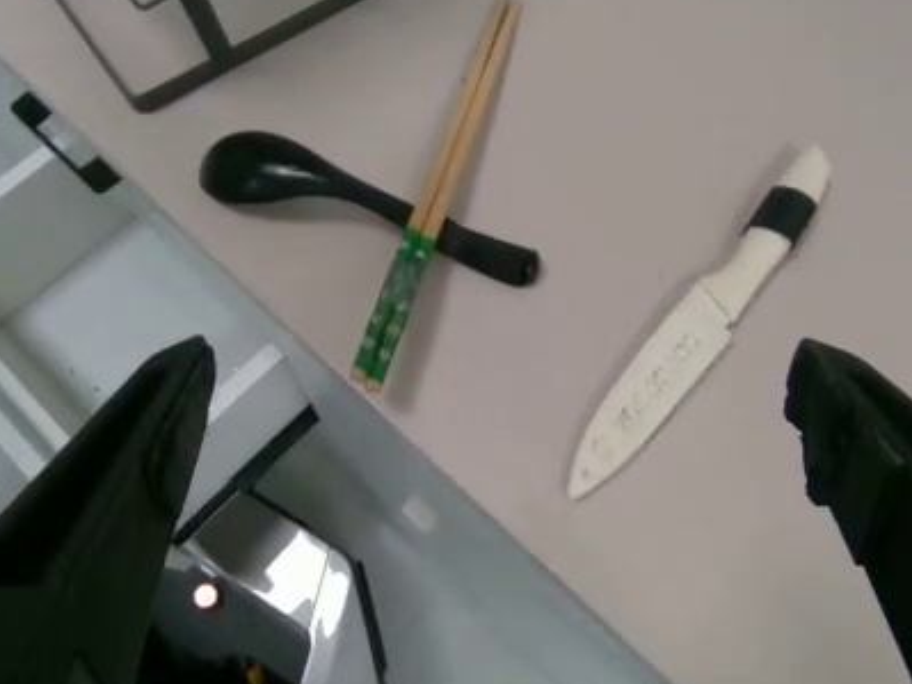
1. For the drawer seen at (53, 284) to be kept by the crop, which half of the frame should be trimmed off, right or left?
right
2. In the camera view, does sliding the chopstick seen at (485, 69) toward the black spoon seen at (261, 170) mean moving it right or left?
left
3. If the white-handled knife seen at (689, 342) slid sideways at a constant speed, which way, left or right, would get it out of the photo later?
left
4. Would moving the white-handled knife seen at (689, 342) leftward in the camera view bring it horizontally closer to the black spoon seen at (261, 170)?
yes
